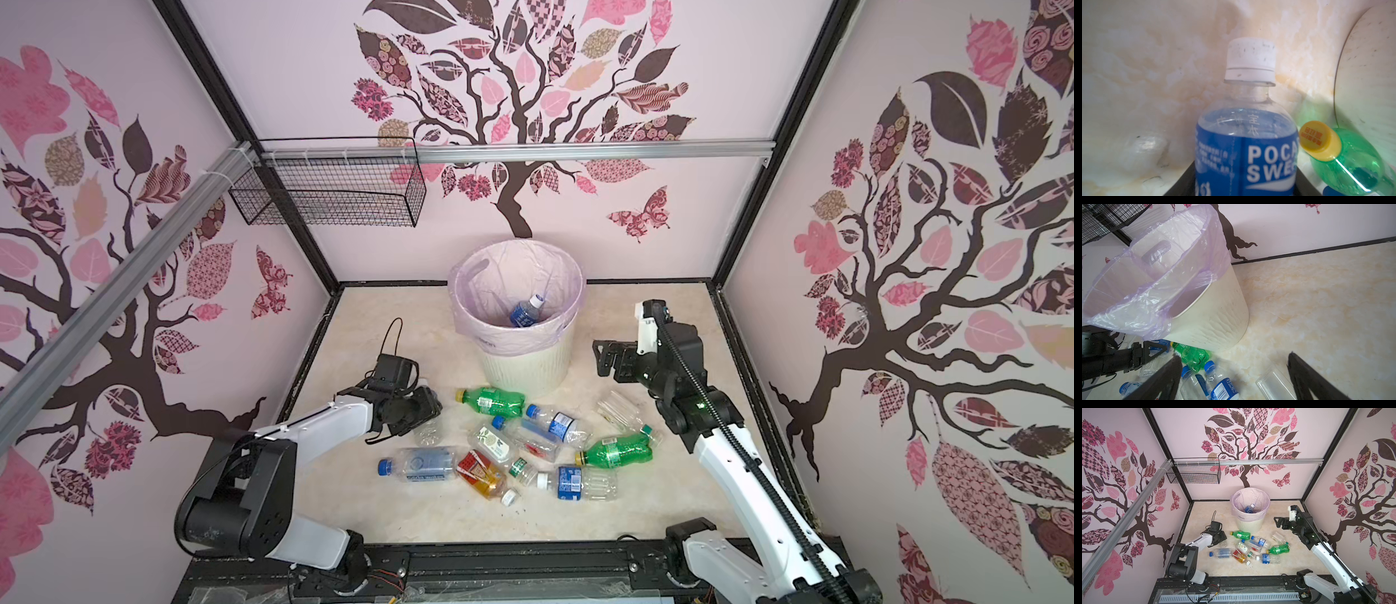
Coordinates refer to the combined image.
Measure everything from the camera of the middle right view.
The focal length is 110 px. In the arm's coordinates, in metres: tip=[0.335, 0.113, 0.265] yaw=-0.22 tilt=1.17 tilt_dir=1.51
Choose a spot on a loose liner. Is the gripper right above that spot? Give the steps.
Loose liner: at (1150, 298)
Going straight down, the gripper lands at: (1268, 379)
Error right in the picture ~ -0.081 m
Error up in the picture ~ 0.055 m
Picture right, in the arm's axes = (cos(yaw), sin(yaw)) = (cos(-0.22), sin(-0.22)) = (0.976, -0.218)
Picture up, in the arm's axes = (-sin(yaw), cos(yaw)) = (0.218, 0.976)
Move = error right * picture right + error up * picture up = -0.081 * (0.976, -0.218) + 0.055 * (0.218, 0.976) = (-0.067, 0.071) m
New position = tip + move = (0.335, 0.113) + (-0.067, 0.071) = (0.268, 0.184) m
Distance to move = sqrt((-0.067)**2 + 0.071**2) = 0.098 m
Lined up (within 0.02 m)? 0.098 >= 0.02, so no
